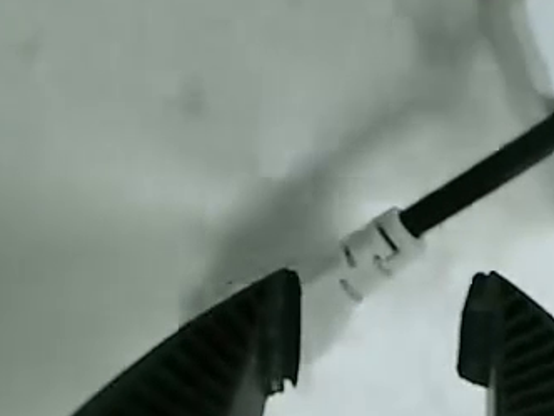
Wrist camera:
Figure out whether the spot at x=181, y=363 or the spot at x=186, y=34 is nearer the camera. The spot at x=181, y=363 is closer.
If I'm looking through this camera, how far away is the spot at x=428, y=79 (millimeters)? I'd say 142 millimetres.
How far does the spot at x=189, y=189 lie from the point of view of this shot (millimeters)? Estimated at 149 millimetres.
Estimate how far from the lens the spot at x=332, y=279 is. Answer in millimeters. Its depth is about 151 millimetres.
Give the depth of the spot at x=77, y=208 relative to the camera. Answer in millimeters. I'd say 151 millimetres.
